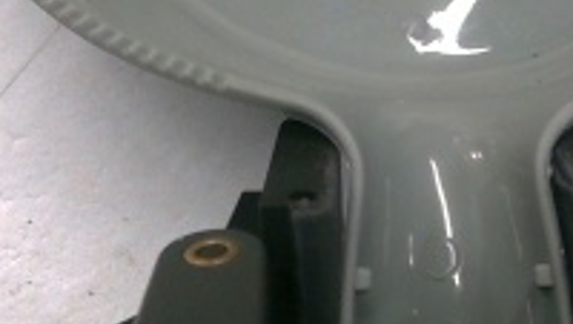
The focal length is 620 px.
Can you tell how far the point at x=554, y=167 is from the camera in cm? Reply in plain English.
Answer:
The distance from the camera to the point at x=554, y=167 comes out to 8.8 centimeters.
depth from camera for the point at x=350, y=193
[cm] Reply in plain English.
Answer:
From where the picture was taken, the point at x=350, y=193 is about 9.1 centimeters away.
Estimate the camera's range to the point at x=525, y=253. [cm] Reply in plain English.
Answer:
By my estimate, the point at x=525, y=253 is 8.5 centimeters from the camera.
Find the real distance, not the image one, between the point at x=525, y=253 and the point at x=262, y=202. [cm] Reply in plain English.
Answer:
The real-world distance between the point at x=525, y=253 and the point at x=262, y=202 is approximately 3.8 centimeters.
How far from the point at x=322, y=193 is the point at x=554, y=167 in cm? Reply in plain English.
Answer:
Taking depth into account, the point at x=554, y=167 and the point at x=322, y=193 are 3.6 centimeters apart.
The point at x=431, y=184 from the point at x=18, y=153, distance in cm? Reply in plain English.
Answer:
The segment joining the point at x=431, y=184 and the point at x=18, y=153 has a length of 8.4 centimeters.
Depth of the point at x=18, y=153 minus depth of the point at x=262, y=202 in cm? Reply in plain English.
Answer:
The camera's distance to the point at x=18, y=153 is greater than its distance to the point at x=262, y=202 by 5.1 centimeters.
quick q: the point at x=322, y=193 under 5 centimeters from the cam? Yes or no?
Answer:
no
